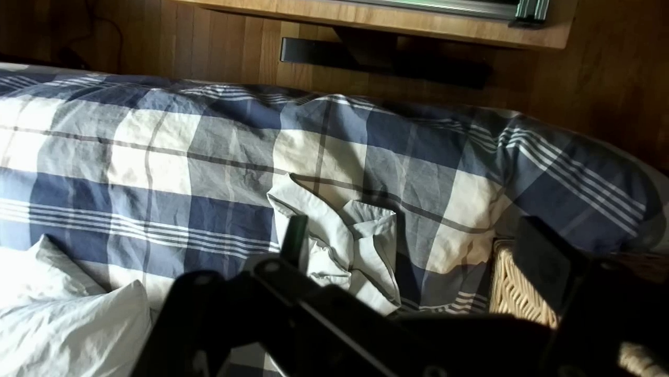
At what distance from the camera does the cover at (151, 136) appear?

27.2in.

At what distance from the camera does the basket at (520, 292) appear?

20.4in.

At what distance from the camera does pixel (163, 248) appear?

28.1in.

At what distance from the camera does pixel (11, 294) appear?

29.4in.

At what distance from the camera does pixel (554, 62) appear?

49.4in.

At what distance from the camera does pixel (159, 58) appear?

60.4in.

